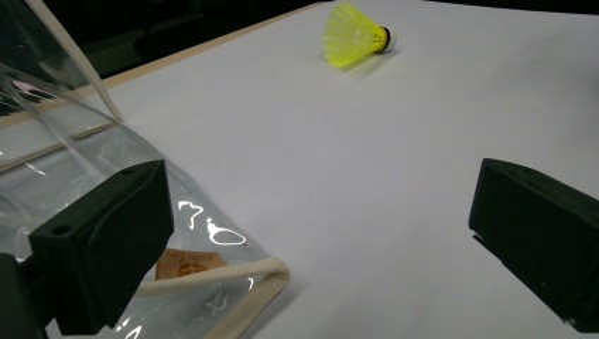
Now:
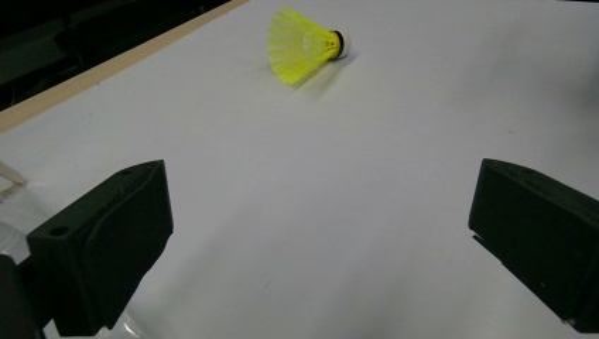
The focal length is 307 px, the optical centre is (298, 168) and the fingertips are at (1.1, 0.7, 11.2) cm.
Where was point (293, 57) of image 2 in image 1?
[344, 47]
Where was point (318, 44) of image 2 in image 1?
[368, 36]
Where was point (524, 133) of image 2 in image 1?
[550, 117]
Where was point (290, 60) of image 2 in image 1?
[341, 49]
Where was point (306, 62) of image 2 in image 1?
[355, 51]
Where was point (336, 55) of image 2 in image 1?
[383, 48]
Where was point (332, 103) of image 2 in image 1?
[375, 83]
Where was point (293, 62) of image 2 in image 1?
[343, 52]
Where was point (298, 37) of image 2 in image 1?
[351, 30]
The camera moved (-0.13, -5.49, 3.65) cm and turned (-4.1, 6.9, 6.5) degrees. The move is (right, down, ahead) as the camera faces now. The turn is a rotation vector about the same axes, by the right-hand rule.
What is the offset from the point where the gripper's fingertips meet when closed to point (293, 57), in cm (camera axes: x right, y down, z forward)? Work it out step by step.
Same point in image 1: (344, 47)
Lens distortion: small
Without the rotation = (344, 47) rotated by (4.1, -6.9, -6.5) degrees = (292, 19)
Shift in y = 19 − 57 = -38 px
Pixels from centre = 19 − 168 = -149 px
Depth = (focal length × move down − pixels from centre × move ahead) ÷ shift = (307 × (-5.49) − (-149) × 3.65) ÷ (-38) = (-1685.43 − (-543.85)) ÷ (-38) = -1141.58 ÷ (-38) = 30.0 cm
Right of the camera = (x − centre x) × depth ÷ focal length = (293 − 298) × 30.0 ÷ 307 = -0.5 cm
Down from the camera = (y − centre y) × depth ÷ focal length = (57 − 168) × 30.0 ÷ 307 = -10.8 cm
Offset = (right, down, depth) − fingertips = (-0.5, -10.8, 30.0) − (1.1, 0.7, 11.2) = (-1.6, -11.5, 18.8) cm
Would closing now pinch that exact spot? no
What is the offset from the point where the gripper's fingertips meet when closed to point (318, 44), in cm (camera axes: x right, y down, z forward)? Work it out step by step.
Same point in image 1: (368, 36)
Lens distortion: small
Without the rotation = (368, 36) rotated by (4.1, -6.9, -6.5) degrees = (315, 6)
Shift in y = 6 − 44 = -38 px
Pixels from centre = 6 − 168 = -162 px
Depth = (focal length × move down − pixels from centre × move ahead) ÷ shift = (307 × (-5.49) − (-162) × 3.65) ÷ (-38) = (-1685.43 − (-591.3)) ÷ (-38) = -1094.13 ÷ (-38) = 28.8 cm
Right of the camera = (x − centre x) × depth ÷ focal length = (318 − 298) × 28.8 ÷ 307 = 1.9 cm
Down from the camera = (y − centre y) × depth ÷ focal length = (44 − 168) × 28.8 ÷ 307 = -11.6 cm
Offset = (right, down, depth) − fingertips = (1.9, -11.6, 28.8) − (1.1, 0.7, 11.2) = (0.8, -12.3, 17.6) cm
Would closing now pinch that exact spot? no
